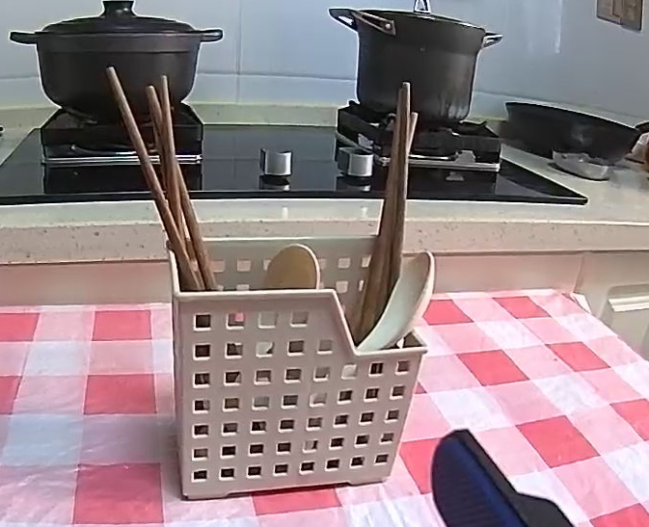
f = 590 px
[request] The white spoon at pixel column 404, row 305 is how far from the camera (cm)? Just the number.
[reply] 37.3
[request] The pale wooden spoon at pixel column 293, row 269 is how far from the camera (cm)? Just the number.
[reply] 36.9
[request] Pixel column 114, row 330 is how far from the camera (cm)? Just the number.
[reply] 54.1
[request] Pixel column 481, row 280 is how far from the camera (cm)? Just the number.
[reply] 71.0
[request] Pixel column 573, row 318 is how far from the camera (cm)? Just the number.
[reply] 67.5
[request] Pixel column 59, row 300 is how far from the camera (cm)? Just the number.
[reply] 56.8
